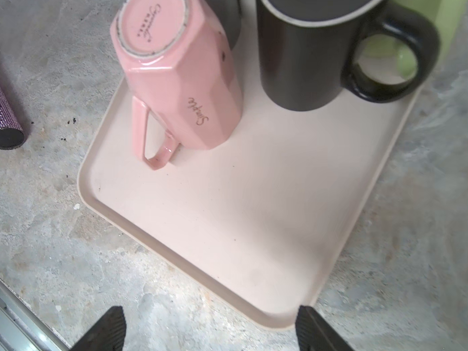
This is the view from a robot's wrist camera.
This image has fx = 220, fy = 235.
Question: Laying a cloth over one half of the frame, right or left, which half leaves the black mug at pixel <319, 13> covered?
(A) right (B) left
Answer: A

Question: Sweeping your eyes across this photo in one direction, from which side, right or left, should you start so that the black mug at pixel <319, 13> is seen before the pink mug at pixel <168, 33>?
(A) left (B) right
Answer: B

